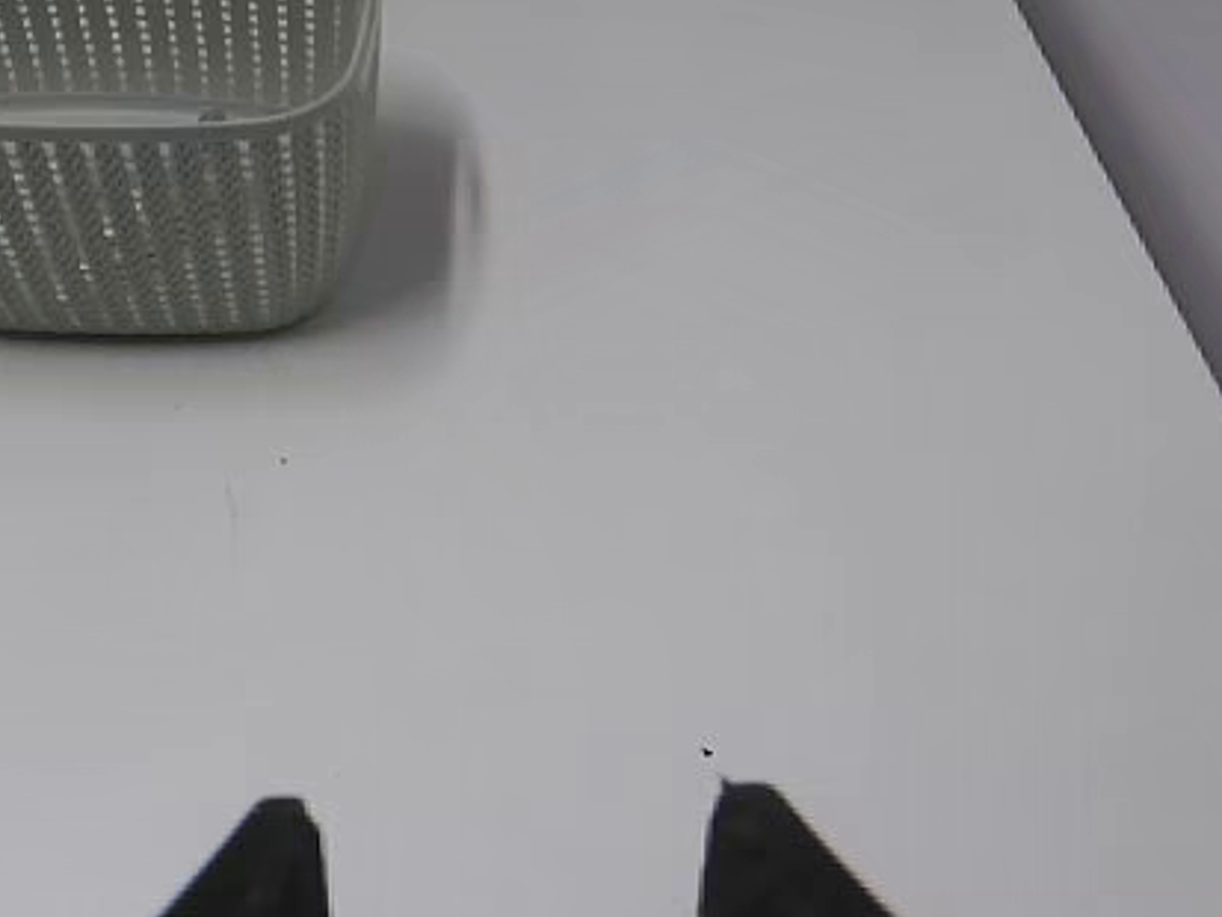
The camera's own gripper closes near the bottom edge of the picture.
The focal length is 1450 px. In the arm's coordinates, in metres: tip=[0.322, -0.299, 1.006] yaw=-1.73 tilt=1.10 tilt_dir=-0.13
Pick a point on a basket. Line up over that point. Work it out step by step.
Basket: pixel (31, 128)
Going straight down, the gripper lands: below the image
Offset right in the image ≈ -0.135 m
Offset up in the image ≈ 0.299 m
Image right, in the arm's axes = (cos(yaw), sin(yaw)) = (cos(-1.73), sin(-1.73)) = (-0.159, -0.987)
Image up, in the arm's axes = (-sin(yaw), cos(yaw)) = (0.987, -0.159)
Move = offset right * image right + offset up * image up = -0.135 * (-0.159, -0.987) + 0.299 * (0.987, -0.159) = (0.317, 0.086) m
Goal = tip + move = (0.322, -0.299) + (0.317, 0.086) = (0.639, -0.213) m
Distance to move = sqrt(0.317^2 + 0.086^2) = 0.328 m
Lined up before moving (within 0.02 m)? 0.328 >= 0.02, so no
